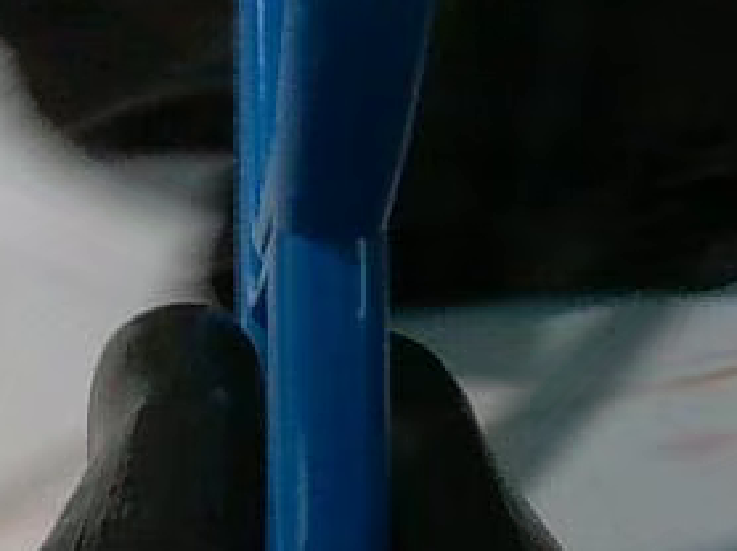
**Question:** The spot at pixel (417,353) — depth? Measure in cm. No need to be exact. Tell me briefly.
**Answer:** 8 cm.

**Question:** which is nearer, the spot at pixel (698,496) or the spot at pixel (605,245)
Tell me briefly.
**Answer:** Looks like the spot at pixel (698,496).

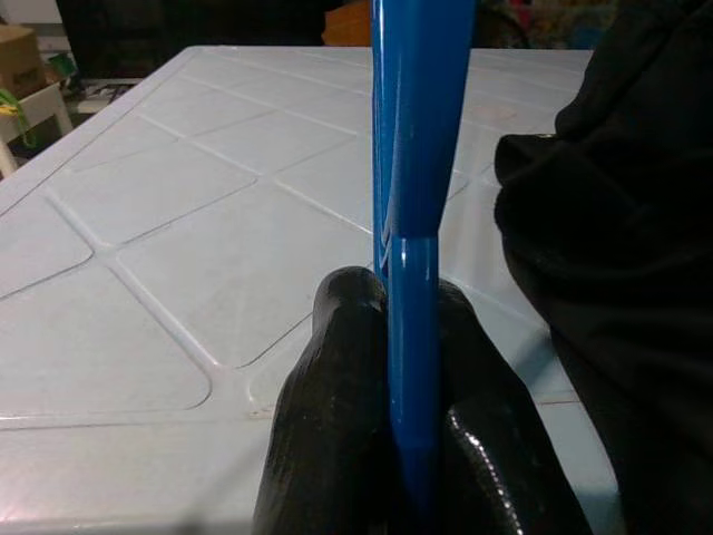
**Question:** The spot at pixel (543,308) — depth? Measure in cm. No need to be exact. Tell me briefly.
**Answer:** 18 cm.

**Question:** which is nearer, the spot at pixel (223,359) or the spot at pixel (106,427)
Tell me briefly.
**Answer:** Looks like the spot at pixel (106,427).

